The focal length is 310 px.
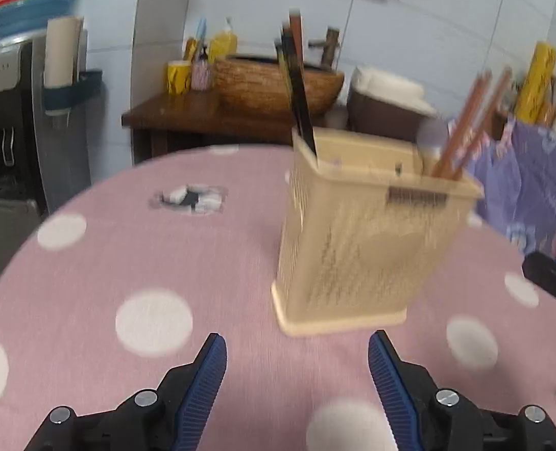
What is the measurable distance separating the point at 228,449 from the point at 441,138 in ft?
2.85

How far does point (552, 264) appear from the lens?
0.400ft

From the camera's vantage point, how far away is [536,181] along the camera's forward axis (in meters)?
0.77

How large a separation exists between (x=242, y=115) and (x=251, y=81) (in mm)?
99

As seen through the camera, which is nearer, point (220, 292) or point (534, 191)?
point (220, 292)

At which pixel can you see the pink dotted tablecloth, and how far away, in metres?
(134, 232), 0.341 metres

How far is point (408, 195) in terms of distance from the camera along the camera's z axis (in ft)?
0.62

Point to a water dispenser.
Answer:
(6, 120)

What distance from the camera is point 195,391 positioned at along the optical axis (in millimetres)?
79

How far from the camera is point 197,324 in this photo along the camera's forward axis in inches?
9.93

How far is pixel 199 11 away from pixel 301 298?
3.791ft

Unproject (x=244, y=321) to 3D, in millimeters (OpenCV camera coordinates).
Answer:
(-30, 83, 263)

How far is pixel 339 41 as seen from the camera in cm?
99.9

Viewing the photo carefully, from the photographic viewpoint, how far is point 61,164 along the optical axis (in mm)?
711

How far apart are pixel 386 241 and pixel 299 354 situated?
4.59 inches

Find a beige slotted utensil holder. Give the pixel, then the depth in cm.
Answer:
(364, 247), 21.1 cm

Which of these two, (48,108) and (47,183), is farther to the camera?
(47,183)

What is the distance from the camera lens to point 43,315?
0.22 metres

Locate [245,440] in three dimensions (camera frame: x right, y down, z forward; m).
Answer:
(-0.025, 0.144, 0.176)
